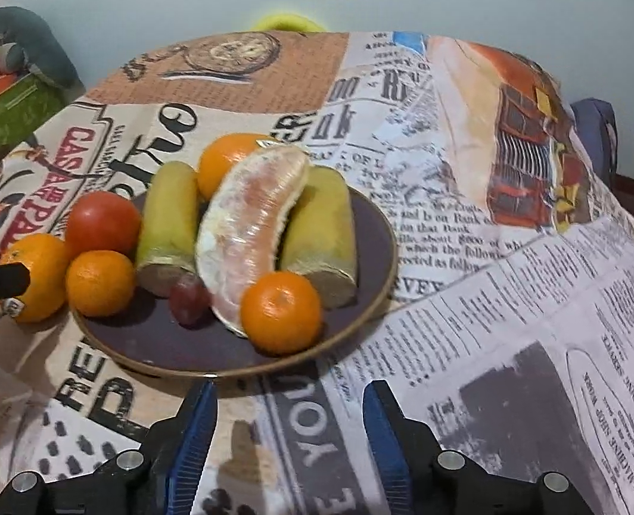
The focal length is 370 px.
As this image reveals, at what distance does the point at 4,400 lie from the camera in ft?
0.491

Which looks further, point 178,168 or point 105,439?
point 178,168

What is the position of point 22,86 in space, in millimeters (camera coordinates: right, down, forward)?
(-1140, -744, 1006)

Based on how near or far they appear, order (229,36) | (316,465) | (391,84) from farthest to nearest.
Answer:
(229,36) > (391,84) > (316,465)

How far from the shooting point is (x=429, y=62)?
15.04 inches

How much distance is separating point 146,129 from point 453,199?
0.324m

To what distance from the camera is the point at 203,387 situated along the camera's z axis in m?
0.104

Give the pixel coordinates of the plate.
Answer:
(370, 240)

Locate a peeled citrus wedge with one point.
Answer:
(251, 228)

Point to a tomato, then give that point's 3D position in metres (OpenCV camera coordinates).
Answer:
[103, 222], at (-0.114, -0.022, 0.175)

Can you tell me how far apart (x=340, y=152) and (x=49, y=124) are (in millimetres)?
352

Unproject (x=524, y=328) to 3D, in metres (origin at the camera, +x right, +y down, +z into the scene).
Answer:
(0.112, 0.034, 0.173)

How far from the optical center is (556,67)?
3.221ft

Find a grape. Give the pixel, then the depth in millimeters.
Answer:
(188, 291), 166 millimeters

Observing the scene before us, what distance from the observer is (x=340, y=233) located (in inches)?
7.20

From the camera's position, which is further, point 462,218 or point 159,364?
point 462,218

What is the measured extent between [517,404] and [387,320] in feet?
0.262

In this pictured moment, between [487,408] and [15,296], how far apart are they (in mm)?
251

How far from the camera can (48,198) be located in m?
0.297

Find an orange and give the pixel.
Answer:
(227, 157)

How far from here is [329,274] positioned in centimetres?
16.3

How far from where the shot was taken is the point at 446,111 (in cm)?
31.4
